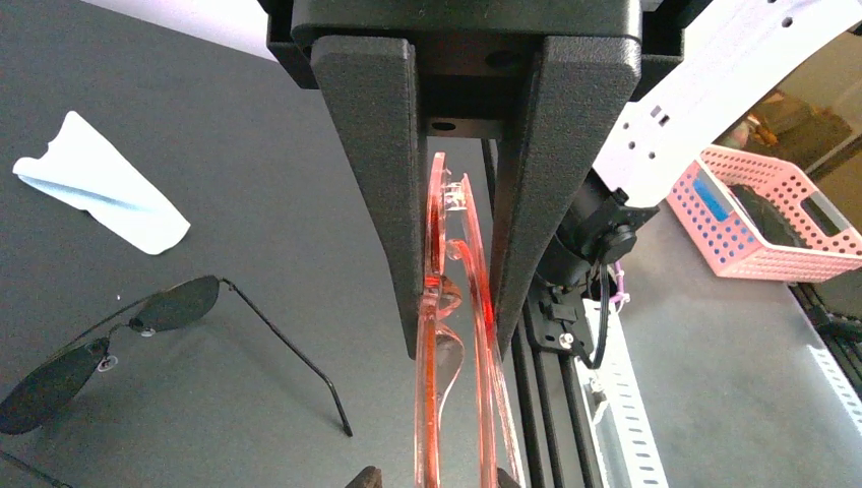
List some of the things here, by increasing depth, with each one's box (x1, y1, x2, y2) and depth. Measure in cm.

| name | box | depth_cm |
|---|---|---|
| black sunglasses | [0, 276, 353, 487] | 24.7 |
| white tissue | [13, 112, 190, 255] | 36.8 |
| pink plastic basket | [668, 146, 862, 283] | 60.5 |

